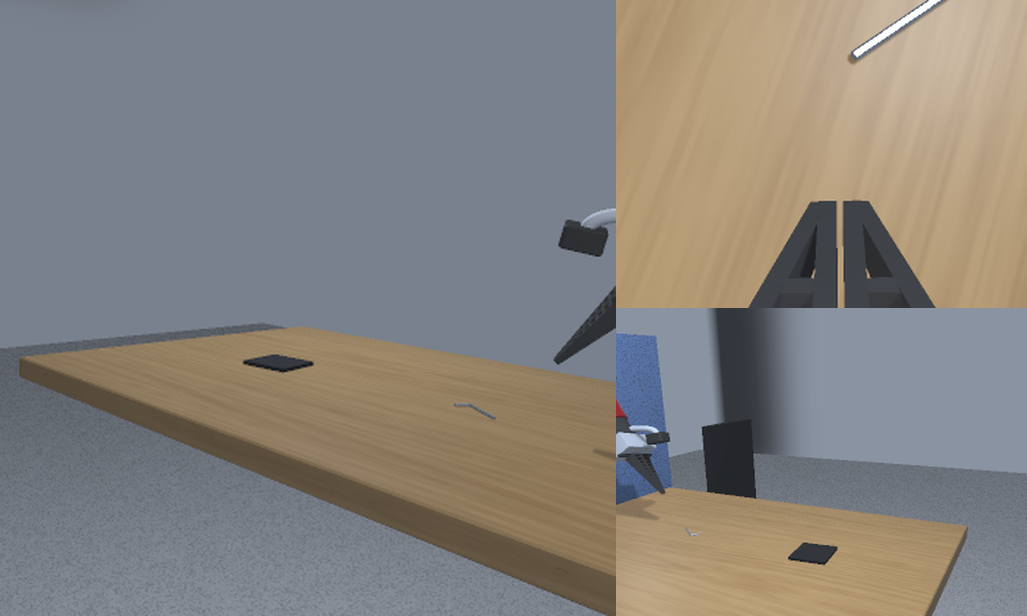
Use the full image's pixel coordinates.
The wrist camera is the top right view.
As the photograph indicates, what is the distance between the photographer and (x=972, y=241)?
20.6 centimetres

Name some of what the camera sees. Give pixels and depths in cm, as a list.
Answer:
- hex key [933,0]: 21.6 cm

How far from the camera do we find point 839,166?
203 millimetres

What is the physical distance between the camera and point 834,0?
213mm

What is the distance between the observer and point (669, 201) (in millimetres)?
192
